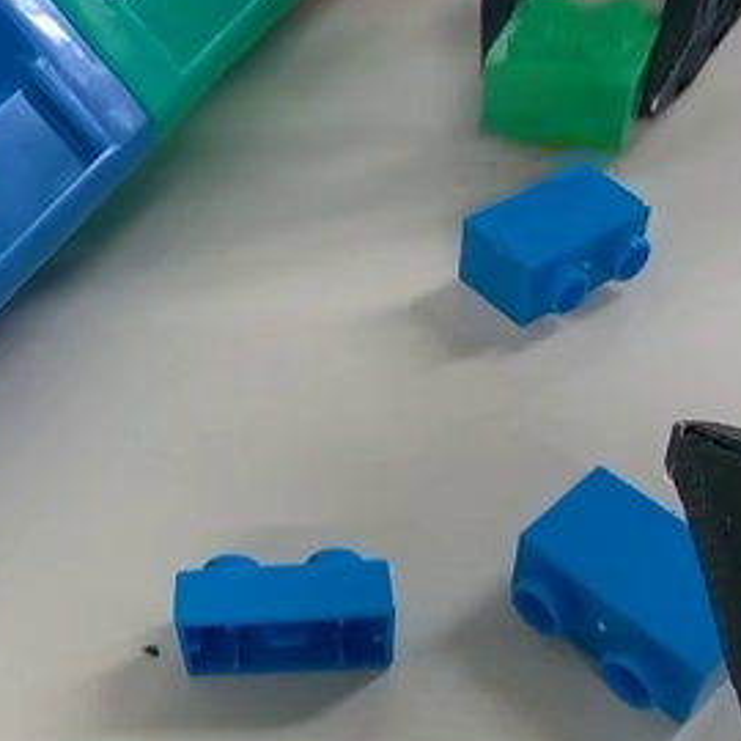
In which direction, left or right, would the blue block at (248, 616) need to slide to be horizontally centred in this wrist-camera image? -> Right
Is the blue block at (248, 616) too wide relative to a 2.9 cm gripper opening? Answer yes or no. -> No
